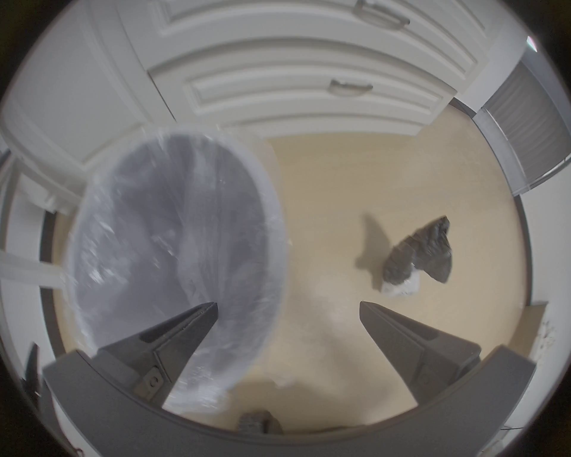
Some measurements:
Range to the point at column 317, row 103?
A) 11.9in
B) 22.7in
C) 3.3in
D) 6.3in
A) 11.9in
From where this photo was taken, how far away is the point at column 207, row 108?
A) 10.0in
B) 5.4in
C) 18.6in
D) 34.7in
A) 10.0in
Relative to the point at column 320, row 289, how far back does the point at column 283, row 144 sit?
A) 1.6in
B) 7.4in
C) 3.4in
C) 3.4in
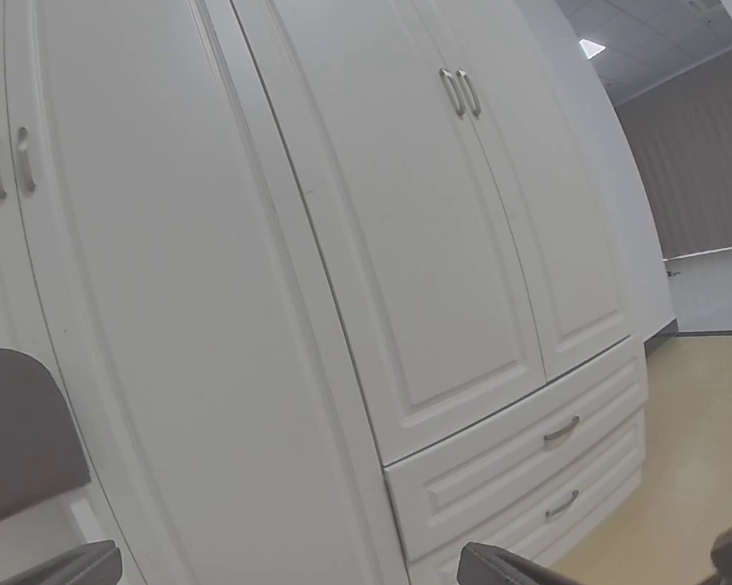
Range to the point at column 403, row 76?
A) 27.1in
B) 50.4in
A) 27.1in
From where this photo was taken, how far away is the point at column 228, row 22?
A) 95.7in
B) 199.1in
C) 22.1in
D) 46.0in
C) 22.1in
Relative to the point at column 185, row 448, how far back does the point at column 332, row 203 sit?
A) 5.9in
B) 3.3in
C) 10.7in
A) 5.9in
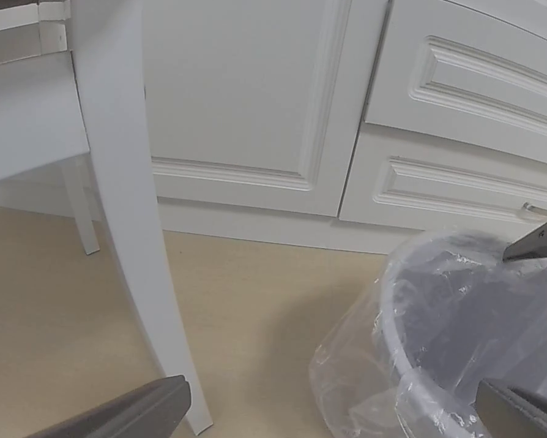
Range to the point at column 273, row 21?
A) 8.8in
B) 14.3in
B) 14.3in
From where this photo was taken, how far away is the point at column 458, row 28?
A) 6.1in
B) 12.6in
C) 2.9in
D) 1.4in
B) 12.6in
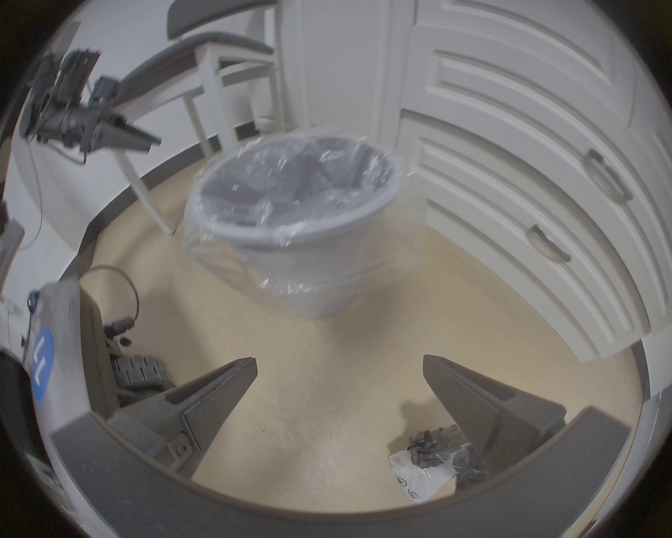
Range to the point at column 242, row 129?
A) 33.4in
B) 16.7in
A) 33.4in
From where this photo was taken, how far away is the point at column 359, row 390?
A) 21.8in
B) 10.2in
C) 4.8in
B) 10.2in
